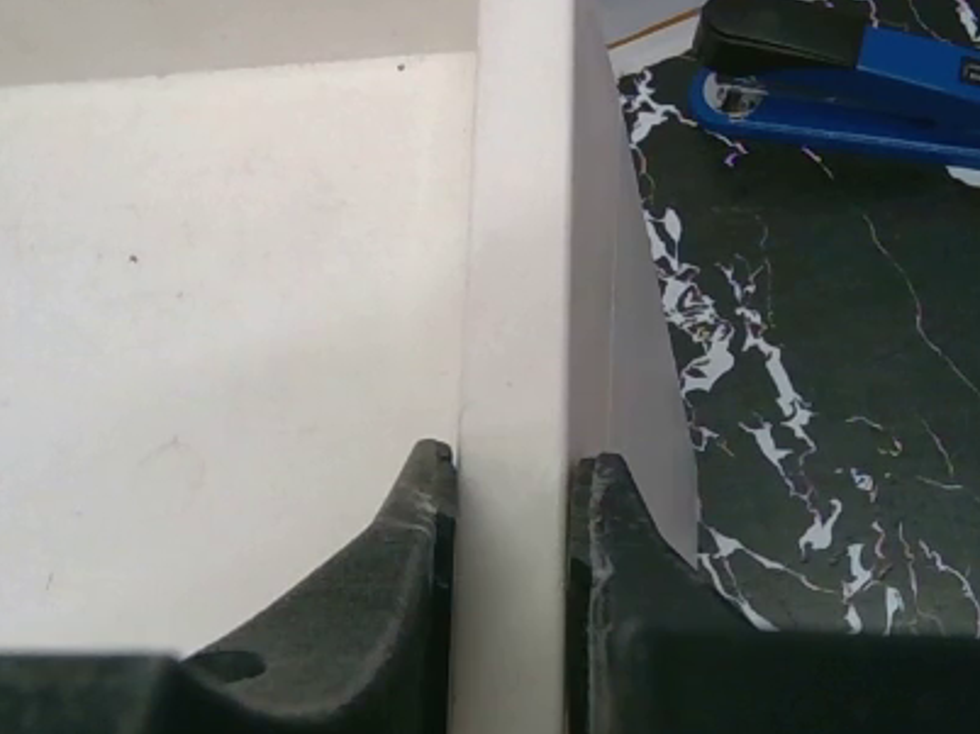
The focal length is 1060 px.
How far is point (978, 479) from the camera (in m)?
0.394
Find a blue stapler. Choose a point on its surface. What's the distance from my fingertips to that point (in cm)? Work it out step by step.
Where the fingertips would meet: at (526, 475), depth ≈ 14.9 cm
Blue stapler: at (820, 81), depth ≈ 43.4 cm
Ahead = object depth - fingertip depth = 43.4 - 14.9 = 28.5 cm
Right of the fingertips ≈ 10.6 cm
Down from the fingertips ≈ -12.8 cm
Total distance = √(ahead² + right² + down²) = √(28.5² + 10.6² + (-12.8)²) = 33.0 cm
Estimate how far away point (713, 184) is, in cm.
46.2
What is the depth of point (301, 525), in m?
0.167
